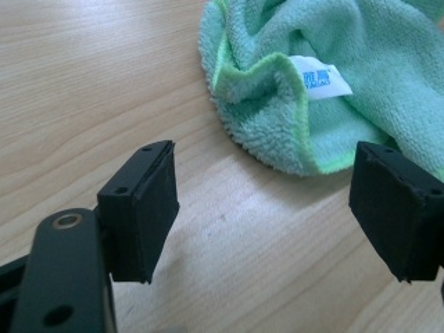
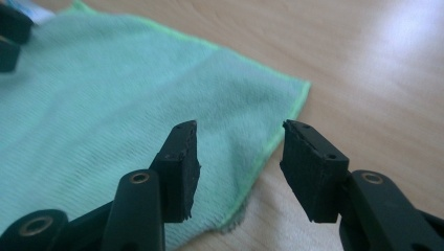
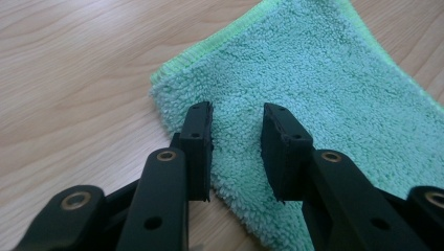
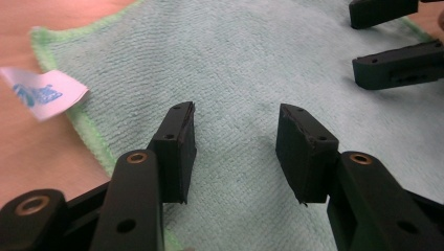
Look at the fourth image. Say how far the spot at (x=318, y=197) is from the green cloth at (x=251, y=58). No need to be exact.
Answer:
Roughly 9 centimeters
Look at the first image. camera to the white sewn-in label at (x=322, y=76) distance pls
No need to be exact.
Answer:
Roughly 15 centimeters
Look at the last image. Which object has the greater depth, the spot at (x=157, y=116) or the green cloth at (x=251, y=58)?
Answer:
The green cloth at (x=251, y=58)
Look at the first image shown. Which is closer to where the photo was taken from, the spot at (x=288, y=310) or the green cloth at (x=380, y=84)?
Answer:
The spot at (x=288, y=310)
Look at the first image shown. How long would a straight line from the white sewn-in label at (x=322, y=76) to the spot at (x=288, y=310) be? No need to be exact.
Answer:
Roughly 11 centimeters
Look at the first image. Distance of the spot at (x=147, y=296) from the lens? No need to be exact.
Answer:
Roughly 12 centimeters
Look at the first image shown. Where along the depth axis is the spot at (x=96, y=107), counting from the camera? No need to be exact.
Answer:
Roughly 16 centimeters
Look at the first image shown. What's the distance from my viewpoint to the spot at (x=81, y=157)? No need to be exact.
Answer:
Roughly 15 centimeters
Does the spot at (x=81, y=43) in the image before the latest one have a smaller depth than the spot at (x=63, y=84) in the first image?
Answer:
Yes
